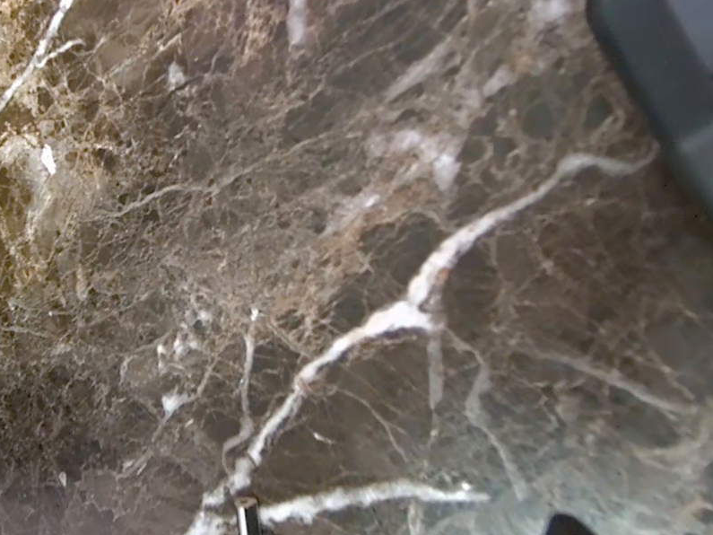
the depth at the spot at pixel column 113, row 109?
about 0.203 m
the depth at the spot at pixel column 487, row 311?
about 0.168 m
the depth at the spot at pixel column 159, row 28?
about 0.193 m
the depth at the spot at pixel column 543, row 523?
about 0.170 m
the depth at the spot at pixel column 20, row 54?
about 0.215 m
the depth at the spot at pixel column 218, row 179?
about 0.191 m
At what distance from the camera does the spot at pixel column 436, row 66 appear?
about 0.165 m
